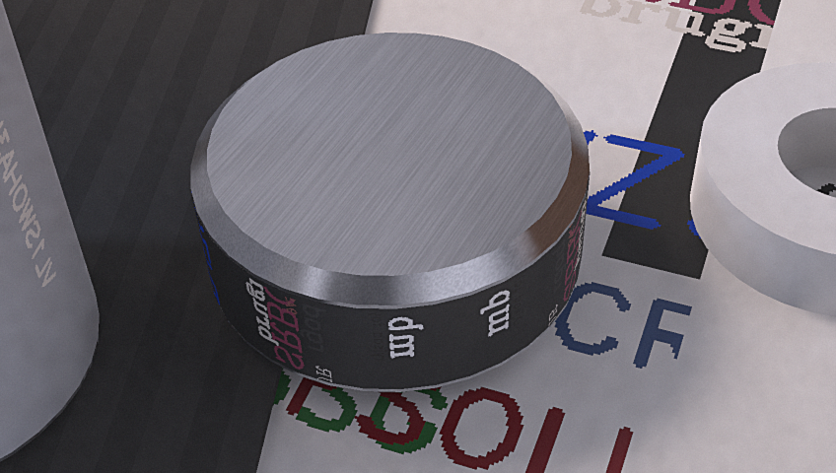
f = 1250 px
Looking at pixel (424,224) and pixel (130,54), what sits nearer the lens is pixel (424,224).
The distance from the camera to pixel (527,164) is 10.2 inches.
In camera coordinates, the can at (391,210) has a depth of 9.8 inches.
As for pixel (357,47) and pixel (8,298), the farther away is pixel (357,47).
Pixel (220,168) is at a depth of 10.2 inches.
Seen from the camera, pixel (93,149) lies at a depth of 12.5 inches.
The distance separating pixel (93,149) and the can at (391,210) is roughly 4.1 inches.
